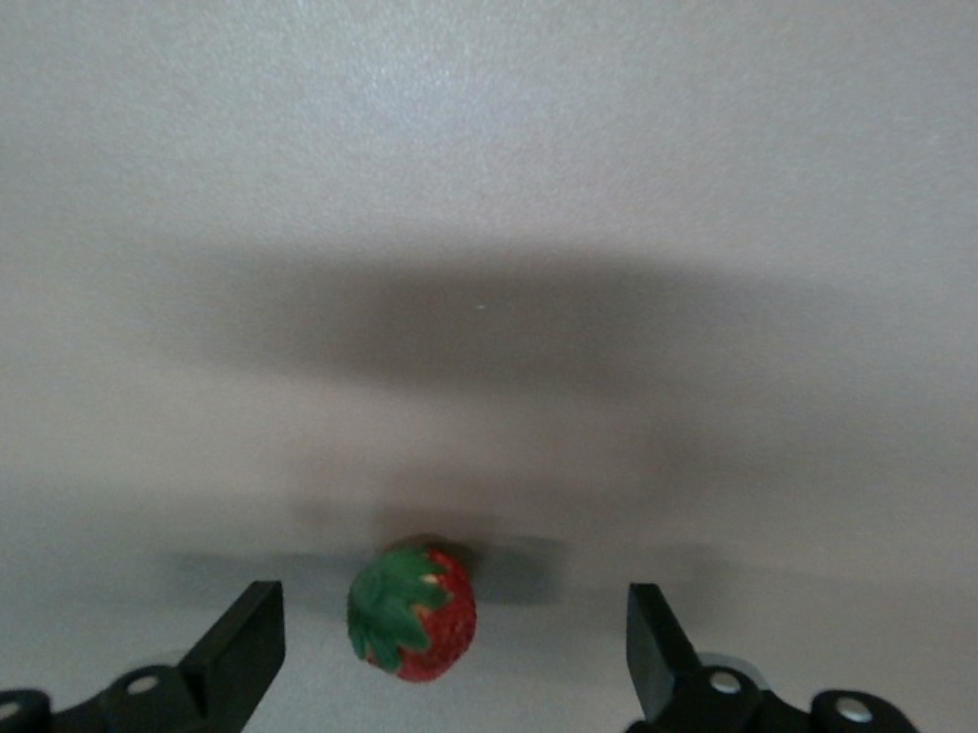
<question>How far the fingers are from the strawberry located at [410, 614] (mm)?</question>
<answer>27 millimeters</answer>
